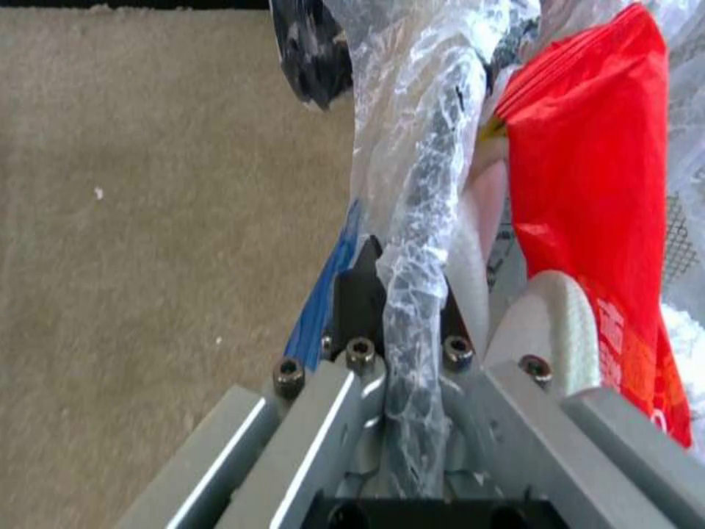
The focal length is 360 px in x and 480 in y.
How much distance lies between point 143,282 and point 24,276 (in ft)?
0.423

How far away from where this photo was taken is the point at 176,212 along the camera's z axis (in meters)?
0.499

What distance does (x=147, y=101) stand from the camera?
578 millimetres

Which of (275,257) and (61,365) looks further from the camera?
(275,257)

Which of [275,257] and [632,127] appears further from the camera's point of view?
[275,257]

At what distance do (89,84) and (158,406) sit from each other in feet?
1.423

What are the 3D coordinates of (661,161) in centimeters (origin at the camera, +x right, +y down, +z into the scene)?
(11.5, -3.0, 13.1)

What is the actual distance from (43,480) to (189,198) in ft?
0.966

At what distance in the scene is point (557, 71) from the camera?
0.459 ft

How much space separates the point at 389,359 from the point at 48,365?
0.439m

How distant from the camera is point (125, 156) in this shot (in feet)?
1.709

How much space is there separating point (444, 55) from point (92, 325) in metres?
0.445

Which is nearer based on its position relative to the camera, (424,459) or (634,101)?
(424,459)

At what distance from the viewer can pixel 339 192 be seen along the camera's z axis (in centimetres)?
58.6

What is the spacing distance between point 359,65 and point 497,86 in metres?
0.073

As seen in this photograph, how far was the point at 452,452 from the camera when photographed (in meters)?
0.098

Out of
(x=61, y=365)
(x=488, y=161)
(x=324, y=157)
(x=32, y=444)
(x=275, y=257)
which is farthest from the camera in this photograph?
(x=324, y=157)

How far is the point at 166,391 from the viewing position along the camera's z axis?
39.4 cm

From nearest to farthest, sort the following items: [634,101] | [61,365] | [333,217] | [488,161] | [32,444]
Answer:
[634,101], [488,161], [32,444], [61,365], [333,217]

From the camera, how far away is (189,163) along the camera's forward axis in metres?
0.542

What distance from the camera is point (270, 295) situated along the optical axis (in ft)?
1.562

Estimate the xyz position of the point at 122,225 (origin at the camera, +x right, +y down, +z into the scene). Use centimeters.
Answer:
(-30.4, -4.1, 47.1)

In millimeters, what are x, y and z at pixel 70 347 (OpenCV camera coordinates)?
(-312, 67, 393)
